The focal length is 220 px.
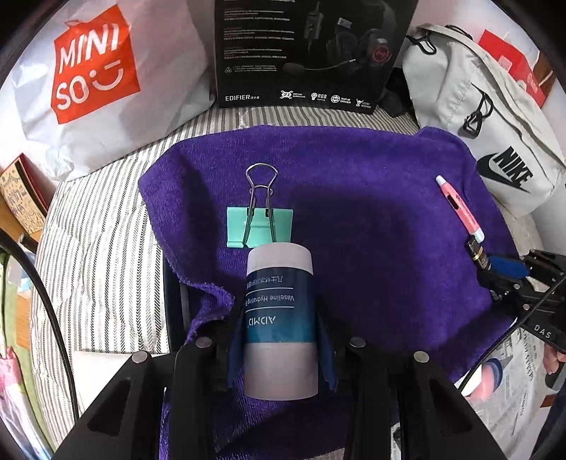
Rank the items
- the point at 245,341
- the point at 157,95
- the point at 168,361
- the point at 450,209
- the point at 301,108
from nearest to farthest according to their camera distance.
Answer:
the point at 168,361 → the point at 245,341 → the point at 157,95 → the point at 450,209 → the point at 301,108

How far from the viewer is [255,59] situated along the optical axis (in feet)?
0.535

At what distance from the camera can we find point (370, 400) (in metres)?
0.048

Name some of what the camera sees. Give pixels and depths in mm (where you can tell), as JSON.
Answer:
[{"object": "lighter", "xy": [478, 252]}, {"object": "purple towel", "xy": [354, 212], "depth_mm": 161}, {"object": "green binder clip", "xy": [260, 226], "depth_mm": 133}, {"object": "white Nike bag", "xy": [495, 142]}, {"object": "black Edifier headset box", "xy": [311, 53]}, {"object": "white Miniso bag", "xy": [96, 81]}]

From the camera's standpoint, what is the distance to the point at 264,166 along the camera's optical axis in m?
0.159

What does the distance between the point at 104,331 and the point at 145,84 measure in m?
0.190

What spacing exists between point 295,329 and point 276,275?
0.026 m

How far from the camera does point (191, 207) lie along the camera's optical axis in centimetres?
12.6

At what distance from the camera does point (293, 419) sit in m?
0.097

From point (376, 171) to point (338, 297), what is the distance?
0.413 ft

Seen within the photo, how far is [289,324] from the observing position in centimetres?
8.9

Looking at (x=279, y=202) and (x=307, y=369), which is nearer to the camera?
(x=307, y=369)

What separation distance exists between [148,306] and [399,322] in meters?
0.173

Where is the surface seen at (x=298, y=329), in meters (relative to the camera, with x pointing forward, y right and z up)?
(0.089, 0.008, -0.036)

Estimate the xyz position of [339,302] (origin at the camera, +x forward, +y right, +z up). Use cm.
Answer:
(13.1, 3.8, -3.6)

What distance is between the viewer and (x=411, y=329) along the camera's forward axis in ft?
0.413

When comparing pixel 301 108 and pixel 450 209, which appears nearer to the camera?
pixel 450 209

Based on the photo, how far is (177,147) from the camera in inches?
5.26
